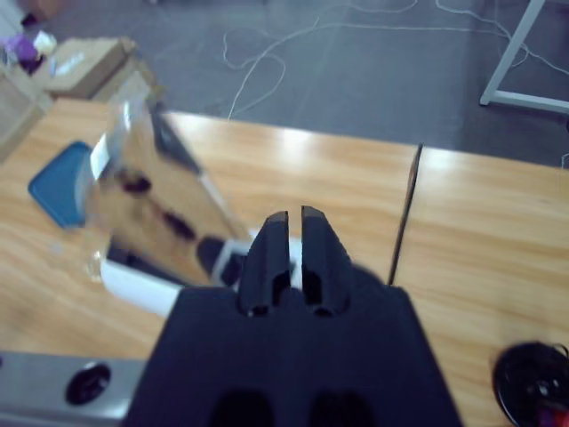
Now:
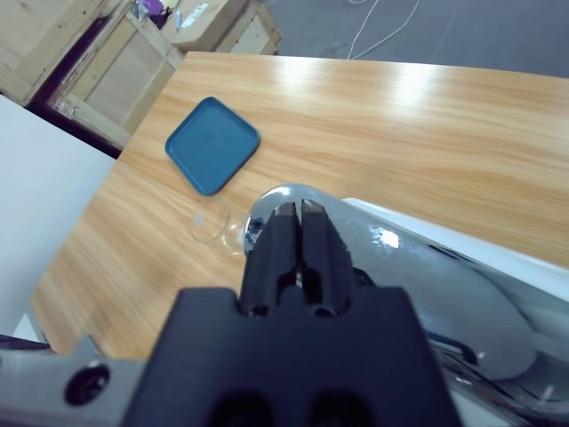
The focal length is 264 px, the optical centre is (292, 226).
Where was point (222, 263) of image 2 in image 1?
[84, 291]
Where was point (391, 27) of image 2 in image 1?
[264, 90]
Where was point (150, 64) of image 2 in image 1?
[18, 108]
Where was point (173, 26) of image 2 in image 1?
[47, 72]
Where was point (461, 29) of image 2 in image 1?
[315, 97]
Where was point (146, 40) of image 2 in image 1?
[13, 86]
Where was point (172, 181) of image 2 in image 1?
[34, 221]
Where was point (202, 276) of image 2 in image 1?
[63, 305]
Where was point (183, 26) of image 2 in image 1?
[58, 73]
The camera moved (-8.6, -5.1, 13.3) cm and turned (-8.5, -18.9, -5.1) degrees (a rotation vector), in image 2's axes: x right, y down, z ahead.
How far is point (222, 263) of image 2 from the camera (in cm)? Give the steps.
Same point in image 1: (84, 291)
Lens distortion: small
Without the rotation = (84, 291) rotated by (8.5, 18.9, 5.1) degrees = (199, 231)
Shift in y = 231 - 263 = -32 px
Pixels from centre = 231 - 226 = 5 px
Depth = (focal length * move down - pixels from centre * move ahead) / shift = (264 * (-5.1) - 5 * 13.3) / (-32) = (-1346.4 - 66.5) / (-32) = -1412.9 / (-32) = 44.2 cm
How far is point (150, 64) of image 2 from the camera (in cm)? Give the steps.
Same point in image 1: (18, 108)
Lens distortion: too large to triangulate
Depth by eye ≈ 101.2 cm
